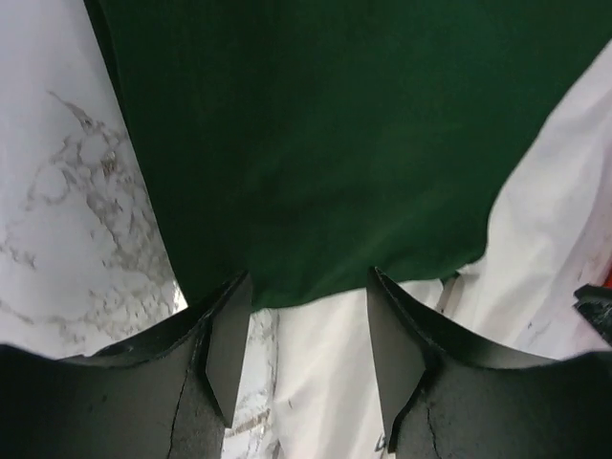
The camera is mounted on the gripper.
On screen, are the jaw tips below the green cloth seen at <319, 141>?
yes
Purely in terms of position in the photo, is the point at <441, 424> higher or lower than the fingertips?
lower
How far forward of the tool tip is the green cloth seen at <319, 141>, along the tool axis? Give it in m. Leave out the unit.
0.045
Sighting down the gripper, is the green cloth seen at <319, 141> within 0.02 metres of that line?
no
